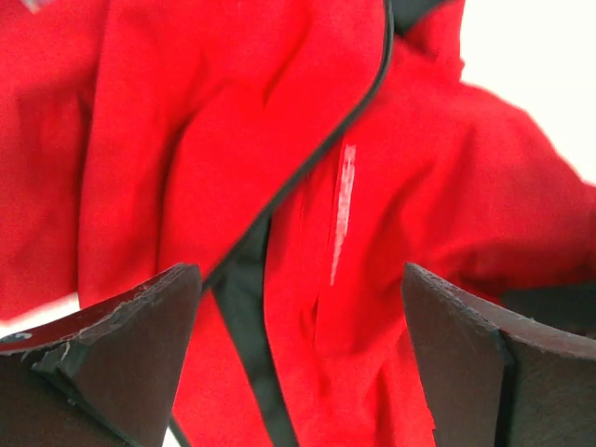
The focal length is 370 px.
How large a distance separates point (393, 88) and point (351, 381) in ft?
0.720

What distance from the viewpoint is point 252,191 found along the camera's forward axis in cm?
23.8

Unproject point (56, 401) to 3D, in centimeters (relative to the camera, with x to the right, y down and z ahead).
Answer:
(-4.3, 3.1, 6.5)

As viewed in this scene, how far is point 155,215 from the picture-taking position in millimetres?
227

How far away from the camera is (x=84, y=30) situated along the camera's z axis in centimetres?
20.1

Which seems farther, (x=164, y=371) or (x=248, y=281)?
(x=248, y=281)

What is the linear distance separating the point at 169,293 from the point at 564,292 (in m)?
0.243

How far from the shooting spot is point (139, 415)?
97 millimetres

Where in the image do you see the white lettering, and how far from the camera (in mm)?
(343, 209), 254 mm

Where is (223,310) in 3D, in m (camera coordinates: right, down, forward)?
(-0.053, 0.060, 0.261)

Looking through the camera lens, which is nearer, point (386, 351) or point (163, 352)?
point (163, 352)

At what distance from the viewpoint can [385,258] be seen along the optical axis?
0.837 ft

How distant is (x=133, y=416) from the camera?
94mm

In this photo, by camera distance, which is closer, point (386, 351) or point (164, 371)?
point (164, 371)

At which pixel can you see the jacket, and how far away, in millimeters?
(447, 234), 246 millimeters

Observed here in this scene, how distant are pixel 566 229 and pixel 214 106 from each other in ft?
0.782

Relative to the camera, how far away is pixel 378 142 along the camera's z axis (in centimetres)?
25.8

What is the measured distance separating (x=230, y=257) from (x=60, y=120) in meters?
0.127

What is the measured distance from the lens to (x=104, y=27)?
203 millimetres
